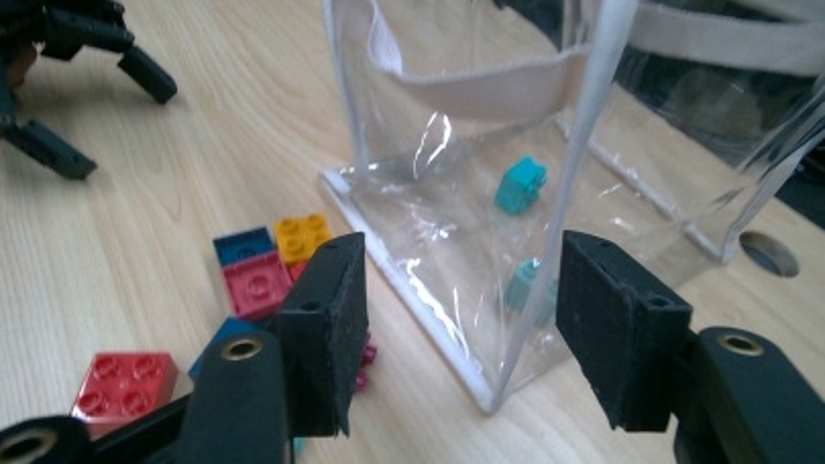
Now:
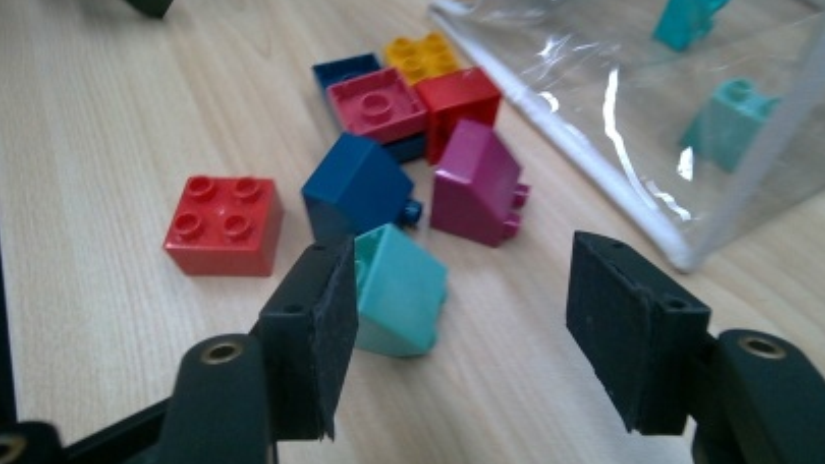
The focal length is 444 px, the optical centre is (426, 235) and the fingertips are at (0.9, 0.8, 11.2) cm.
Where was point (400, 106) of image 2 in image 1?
[279, 285]
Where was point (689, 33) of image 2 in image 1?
[518, 203]
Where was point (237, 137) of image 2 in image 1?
[143, 300]
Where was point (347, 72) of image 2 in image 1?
[242, 243]
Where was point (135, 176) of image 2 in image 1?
[45, 340]
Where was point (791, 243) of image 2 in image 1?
[570, 384]
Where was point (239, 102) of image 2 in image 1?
[148, 266]
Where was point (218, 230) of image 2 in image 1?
[118, 406]
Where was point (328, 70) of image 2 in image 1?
[227, 243]
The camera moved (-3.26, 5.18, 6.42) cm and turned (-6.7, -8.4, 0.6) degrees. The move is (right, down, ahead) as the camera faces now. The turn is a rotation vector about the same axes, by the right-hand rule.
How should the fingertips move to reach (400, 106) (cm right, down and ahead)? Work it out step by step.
Same point in image 1: (279, 285)
Lens distortion: small
With the camera's turn undone = (279, 285) rotated by (6.7, 8.4, -0.6) degrees = (349, 233)
Disparity in y = 233 - 106 = 127 px
Pixels from centre = 233 - 235 = -2 px
Depth = (focal length · move down - pixels from centre · move ahead) / disparity = (444 · 5.18 - (-2) · 6.42) / 127 = (2299.92 - (-12.84)) / 127 = 2312.76 / 127 = 18.2 cm
Right of the camera = (x - centre x) · depth / focal length = (400 - 426) · 18.2 / 444 = -1.1 cm
Down from the camera = (y - centre y) · depth / focal length = (106 - 235) · 18.2 / 444 = -5.3 cm
From the fingertips = (right, down, depth) - fingertips = (-1.1, -5.3, 18.2) - (0.9, 0.8, 11.2) = (-2.0, -6.1, 7.0) cm
Between the fingers? no
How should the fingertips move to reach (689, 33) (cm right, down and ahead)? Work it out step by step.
Same point in image 1: (518, 203)
Lens distortion: small
With the camera's turn undone = (518, 203) rotated by (6.7, 8.4, -0.6) degrees = (590, 146)
Disparity in y = 146 - 33 = 113 px
Pixels from centre = 146 - 235 = -89 px
Depth = (focal length · move down - pixels from centre · move ahead) / disparity = (444 · 5.18 - (-89) · 6.42) / 113 = (2299.92 - (-571.38)) / 113 = 2871.3 / 113 = 25.4 cm
Right of the camera ≈ 15.2 cm
Down from the camera ≈ -11.7 cm
From the fingertips = (right, down, depth) - fingertips = (15.2, -11.7, 25.4) - (0.9, 0.8, 11.2) = (14.3, -12.5, 14.2) cm
Between the fingers? no
